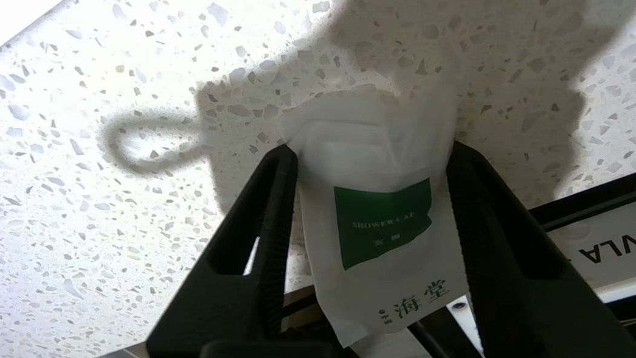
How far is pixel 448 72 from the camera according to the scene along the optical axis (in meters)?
0.111

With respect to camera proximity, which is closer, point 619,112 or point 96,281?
point 619,112

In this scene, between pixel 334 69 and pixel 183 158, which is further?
pixel 183 158

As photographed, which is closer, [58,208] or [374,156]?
[374,156]

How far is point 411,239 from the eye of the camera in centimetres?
11.5

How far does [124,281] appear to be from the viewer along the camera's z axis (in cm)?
17.7

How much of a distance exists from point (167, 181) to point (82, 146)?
2.8 cm

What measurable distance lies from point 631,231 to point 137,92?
0.290m

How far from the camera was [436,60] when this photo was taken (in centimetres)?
11.0

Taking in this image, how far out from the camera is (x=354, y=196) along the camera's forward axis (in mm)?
108

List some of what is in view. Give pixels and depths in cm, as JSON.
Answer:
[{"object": "counter", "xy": [72, 206], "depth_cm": 14.9}, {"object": "shower-cap packet", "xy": [376, 219], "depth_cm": 11.0}]

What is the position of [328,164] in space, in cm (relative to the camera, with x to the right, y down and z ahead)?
(0.3, -0.4, 10.7)

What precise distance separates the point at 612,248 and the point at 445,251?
195 mm

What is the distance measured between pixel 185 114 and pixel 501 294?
3.94 inches

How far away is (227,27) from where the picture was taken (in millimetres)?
108

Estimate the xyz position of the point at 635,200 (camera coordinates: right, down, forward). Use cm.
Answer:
(21.5, 1.5, 25.4)

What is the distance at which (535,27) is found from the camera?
0.102 meters

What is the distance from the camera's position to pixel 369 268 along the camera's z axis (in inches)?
4.74
